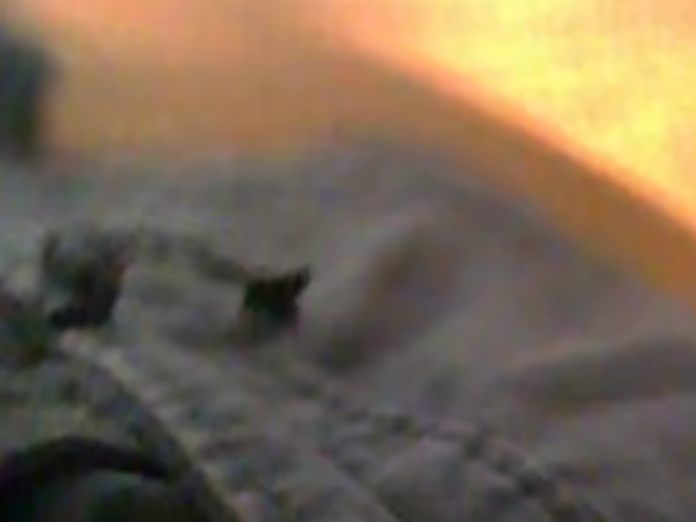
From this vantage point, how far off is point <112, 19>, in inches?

Roughly 14.2 in.

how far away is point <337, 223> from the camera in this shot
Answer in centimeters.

Roughly 31.0 cm.

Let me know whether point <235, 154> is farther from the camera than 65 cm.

No.

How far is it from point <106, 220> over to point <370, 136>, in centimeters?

Roughly 9.1 cm.

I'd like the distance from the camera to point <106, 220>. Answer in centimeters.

Roughly 31.7 cm.

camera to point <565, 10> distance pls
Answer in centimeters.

Roughly 36.6 cm.

